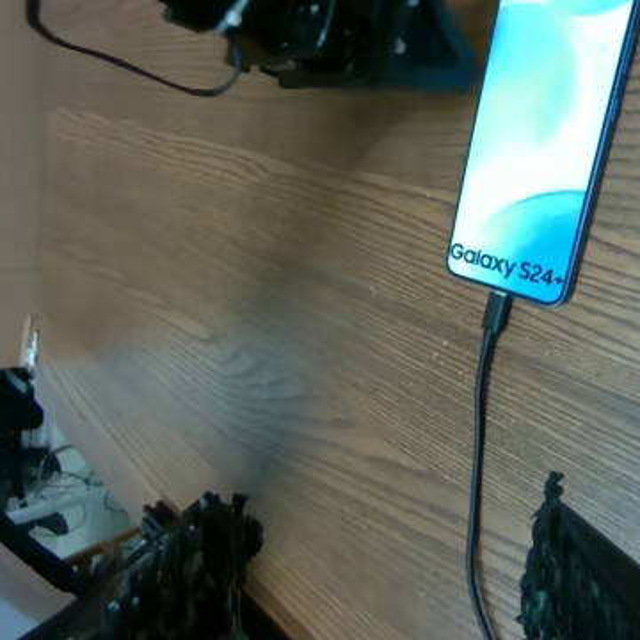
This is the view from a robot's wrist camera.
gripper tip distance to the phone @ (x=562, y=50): 25 cm
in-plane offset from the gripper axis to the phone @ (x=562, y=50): right by 8 cm / up by 7 cm
